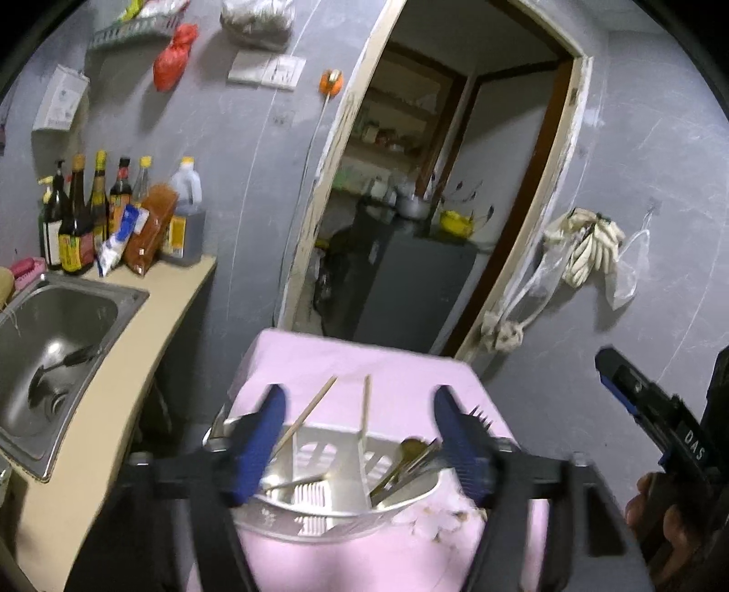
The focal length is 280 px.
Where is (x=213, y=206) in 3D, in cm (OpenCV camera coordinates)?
(-36.0, -27.3, 58.7)

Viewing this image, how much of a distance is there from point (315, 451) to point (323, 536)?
0.089 m

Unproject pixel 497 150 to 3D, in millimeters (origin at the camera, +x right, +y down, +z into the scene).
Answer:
(742, -899, 1193)

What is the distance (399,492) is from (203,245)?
696 millimetres

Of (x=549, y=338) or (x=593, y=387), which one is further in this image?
(x=549, y=338)

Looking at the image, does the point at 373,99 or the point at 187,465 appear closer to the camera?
the point at 187,465

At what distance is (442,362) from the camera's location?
1.957ft

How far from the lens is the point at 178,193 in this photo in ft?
1.568

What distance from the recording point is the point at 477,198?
1.358m

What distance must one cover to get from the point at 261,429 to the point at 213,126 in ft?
2.285

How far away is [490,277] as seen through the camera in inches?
38.44

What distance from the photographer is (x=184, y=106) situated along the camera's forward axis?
0.424 meters

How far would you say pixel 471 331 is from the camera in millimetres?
1039

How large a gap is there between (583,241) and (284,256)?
2.946 ft

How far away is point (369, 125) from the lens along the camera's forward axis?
5.245 ft

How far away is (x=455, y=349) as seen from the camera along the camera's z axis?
3.677ft

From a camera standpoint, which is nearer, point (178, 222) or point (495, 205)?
point (178, 222)
